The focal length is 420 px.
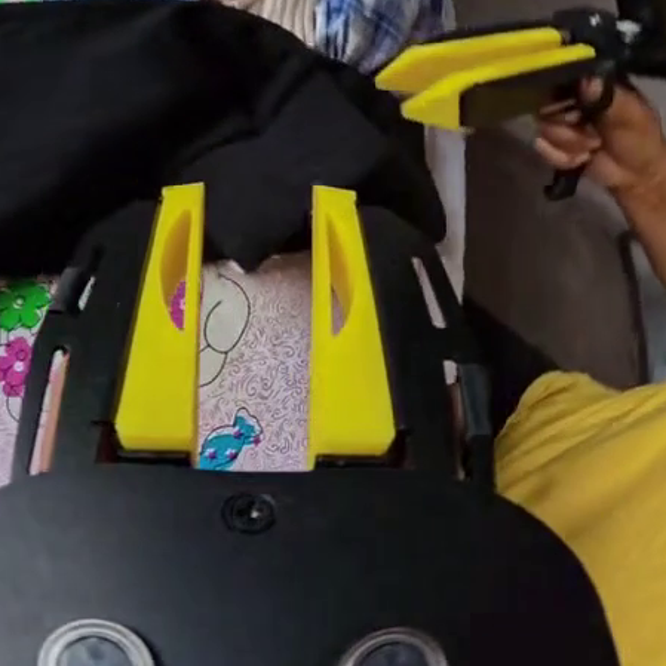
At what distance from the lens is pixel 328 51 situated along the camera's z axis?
0.23m

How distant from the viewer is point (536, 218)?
5.377 ft

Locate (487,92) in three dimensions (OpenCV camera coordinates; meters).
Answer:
(0.072, -0.096, 0.156)

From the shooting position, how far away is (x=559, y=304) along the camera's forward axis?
1560mm

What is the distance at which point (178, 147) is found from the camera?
19.7 cm

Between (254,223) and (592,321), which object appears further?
(592,321)

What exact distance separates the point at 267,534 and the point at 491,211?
1645 mm

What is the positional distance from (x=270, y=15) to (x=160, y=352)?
245 mm

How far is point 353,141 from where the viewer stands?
0.690 feet

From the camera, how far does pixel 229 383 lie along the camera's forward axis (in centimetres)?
20.7

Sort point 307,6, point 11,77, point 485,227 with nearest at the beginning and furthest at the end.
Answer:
1. point 11,77
2. point 307,6
3. point 485,227

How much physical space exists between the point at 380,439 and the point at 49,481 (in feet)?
0.17

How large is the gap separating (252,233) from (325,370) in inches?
5.56

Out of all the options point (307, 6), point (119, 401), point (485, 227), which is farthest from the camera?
point (485, 227)

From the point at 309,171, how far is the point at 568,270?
1.76 meters

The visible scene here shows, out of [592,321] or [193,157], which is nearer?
[193,157]

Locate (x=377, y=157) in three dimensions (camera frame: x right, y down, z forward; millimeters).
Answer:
(27, -92, 213)

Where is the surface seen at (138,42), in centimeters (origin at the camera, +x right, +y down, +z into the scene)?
(-10.3, -15.6, 17.2)

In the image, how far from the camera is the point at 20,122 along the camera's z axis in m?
0.15

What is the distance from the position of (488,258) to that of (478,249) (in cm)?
5.2

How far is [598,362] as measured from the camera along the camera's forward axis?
1.59 m

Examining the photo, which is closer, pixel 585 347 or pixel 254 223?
pixel 254 223

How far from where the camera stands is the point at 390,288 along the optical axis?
9.5 cm
